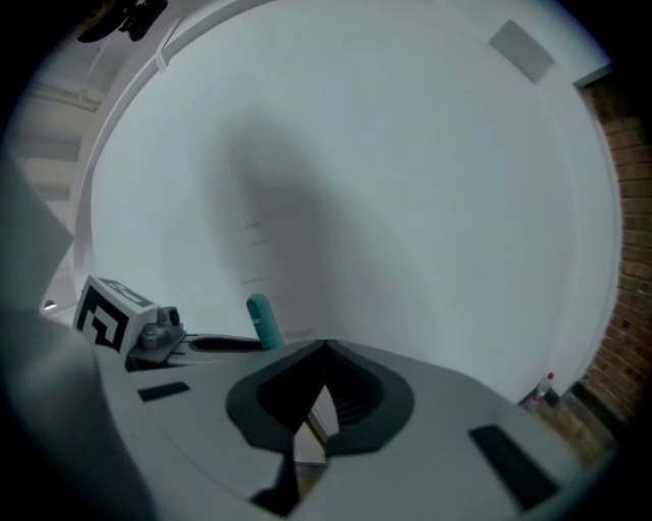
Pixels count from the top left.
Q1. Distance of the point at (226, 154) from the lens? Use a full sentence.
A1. From the viewpoint of this photo, the point at (226, 154) is 22.8 cm away.

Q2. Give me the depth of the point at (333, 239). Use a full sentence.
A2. The range from the camera to the point at (333, 239) is 23.4 cm.

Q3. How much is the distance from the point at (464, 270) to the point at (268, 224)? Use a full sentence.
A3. Going straight from the point at (464, 270) to the point at (268, 224) covers 34.6 cm.

